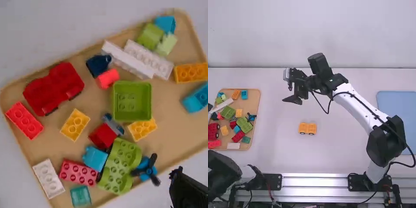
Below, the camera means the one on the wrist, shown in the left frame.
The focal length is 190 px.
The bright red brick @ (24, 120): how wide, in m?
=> 0.032 meters.
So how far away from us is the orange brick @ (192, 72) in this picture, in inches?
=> 13.1 inches.
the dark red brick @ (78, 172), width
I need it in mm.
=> 35 millimeters.
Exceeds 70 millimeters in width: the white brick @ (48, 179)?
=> No.
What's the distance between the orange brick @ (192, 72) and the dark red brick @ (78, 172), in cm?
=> 27.1 centimeters.
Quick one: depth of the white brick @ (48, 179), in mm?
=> 319 millimeters.
